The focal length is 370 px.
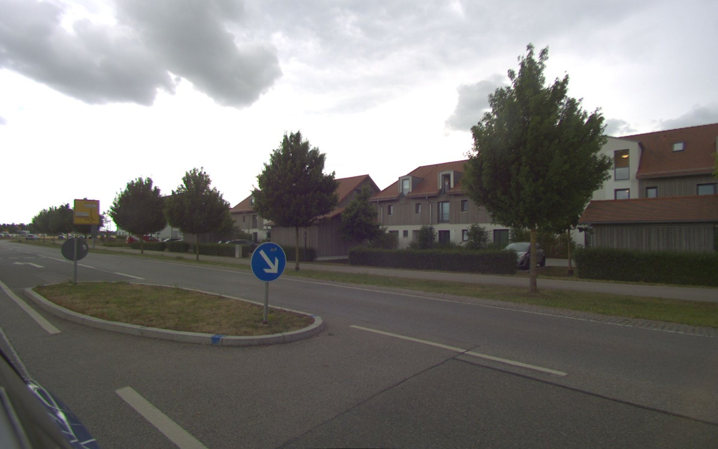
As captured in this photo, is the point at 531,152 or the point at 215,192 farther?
the point at 215,192

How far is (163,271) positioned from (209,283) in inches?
233

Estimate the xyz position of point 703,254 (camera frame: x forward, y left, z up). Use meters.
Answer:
(13.29, -12.47, -1.07)

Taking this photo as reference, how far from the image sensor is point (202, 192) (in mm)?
27860

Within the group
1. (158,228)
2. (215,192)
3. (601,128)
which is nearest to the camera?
(601,128)

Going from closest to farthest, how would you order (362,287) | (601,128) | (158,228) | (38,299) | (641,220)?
1. (38,299)
2. (601,128)
3. (362,287)
4. (641,220)
5. (158,228)

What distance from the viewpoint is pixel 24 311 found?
7.08 m

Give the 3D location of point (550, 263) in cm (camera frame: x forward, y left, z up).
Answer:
(2619, -1383, -272)

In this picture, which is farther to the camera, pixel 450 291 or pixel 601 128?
pixel 450 291

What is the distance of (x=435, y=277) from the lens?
17.5 m

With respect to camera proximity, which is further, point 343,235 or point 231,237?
point 231,237

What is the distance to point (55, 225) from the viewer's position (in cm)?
5863

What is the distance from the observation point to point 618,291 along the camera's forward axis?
1236 centimetres

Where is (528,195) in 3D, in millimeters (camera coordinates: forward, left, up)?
(10058, -4722, 733)

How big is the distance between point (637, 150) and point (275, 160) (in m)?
26.2

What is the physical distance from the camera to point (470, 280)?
1633 cm

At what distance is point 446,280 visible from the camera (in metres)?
16.4

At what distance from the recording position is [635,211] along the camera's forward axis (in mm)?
16636

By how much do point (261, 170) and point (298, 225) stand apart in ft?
10.6

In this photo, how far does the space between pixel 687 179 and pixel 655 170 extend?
1.85 m

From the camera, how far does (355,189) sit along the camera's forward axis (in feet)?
164

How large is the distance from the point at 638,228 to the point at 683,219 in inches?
60.1

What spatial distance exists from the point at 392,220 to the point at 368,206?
1299cm
